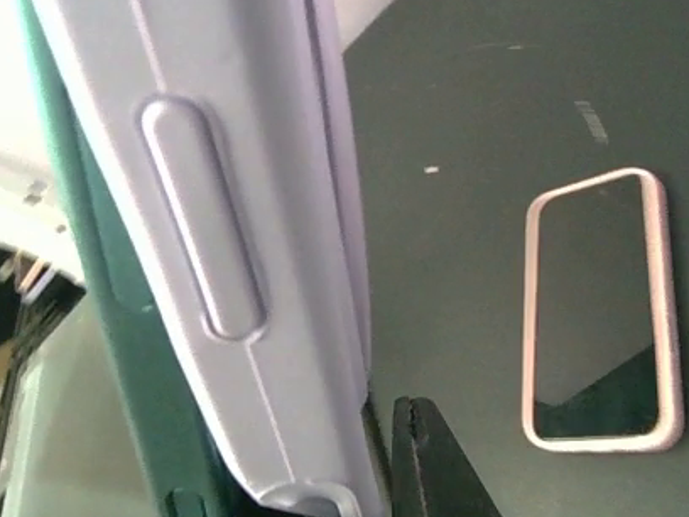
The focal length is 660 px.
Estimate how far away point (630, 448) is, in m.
0.30
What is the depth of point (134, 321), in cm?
6.5
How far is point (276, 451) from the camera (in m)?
0.06
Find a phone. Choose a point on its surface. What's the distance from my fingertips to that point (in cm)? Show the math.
Where the fingertips would meet: pixel (363, 436), depth ≈ 9.6 cm
Phone: pixel (600, 326), depth ≈ 33.8 cm
Forward = object depth − fingertip depth = 33.8 − 9.6 = 24.2 cm
Right of the fingertips ≈ 12.8 cm
Down from the fingertips ≈ 2.8 cm
Total distance = √(forward² + right² + down²) = √(24.2² + 12.8² + 2.8²) = 27.5 cm
